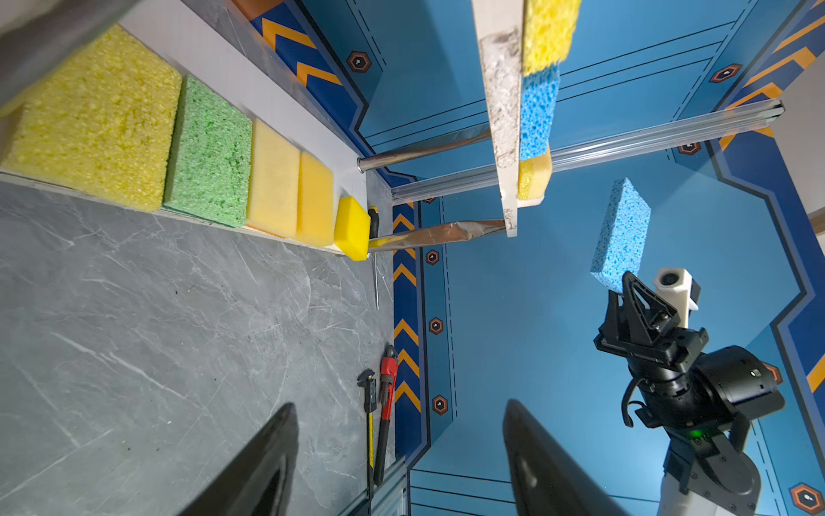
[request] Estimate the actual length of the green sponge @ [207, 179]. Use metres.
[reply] about 0.117 m
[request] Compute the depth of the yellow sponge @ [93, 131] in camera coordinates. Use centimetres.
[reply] about 19.5 cm
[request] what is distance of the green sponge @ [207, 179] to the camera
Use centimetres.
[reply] about 26.5 cm
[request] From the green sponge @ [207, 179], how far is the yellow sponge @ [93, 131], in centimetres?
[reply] about 7.7 cm
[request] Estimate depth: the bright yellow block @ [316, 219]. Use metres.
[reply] about 0.398 m
